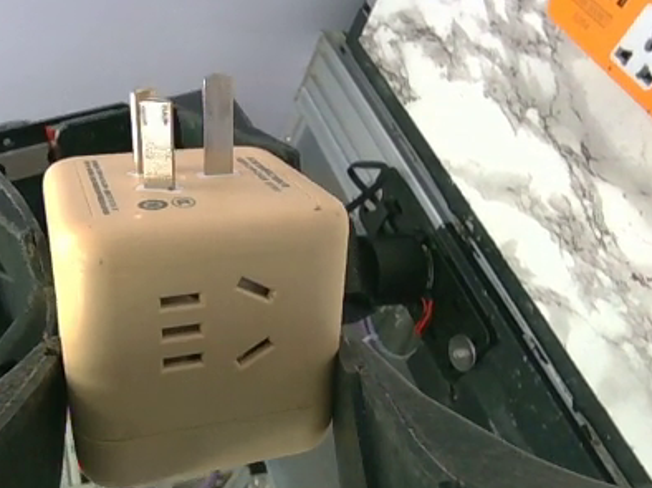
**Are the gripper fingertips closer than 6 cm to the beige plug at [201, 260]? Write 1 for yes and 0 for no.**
1

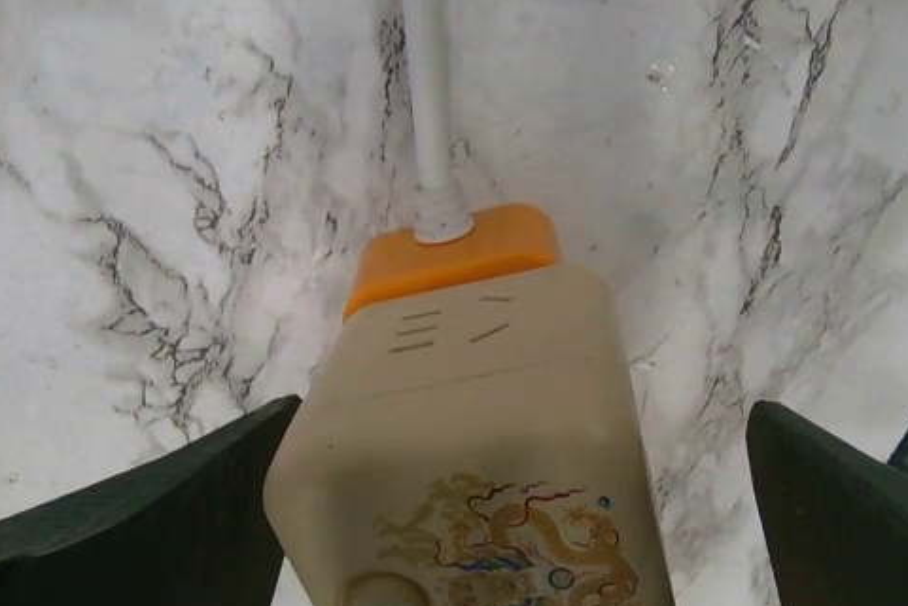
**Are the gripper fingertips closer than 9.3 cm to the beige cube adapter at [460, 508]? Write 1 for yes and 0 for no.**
1

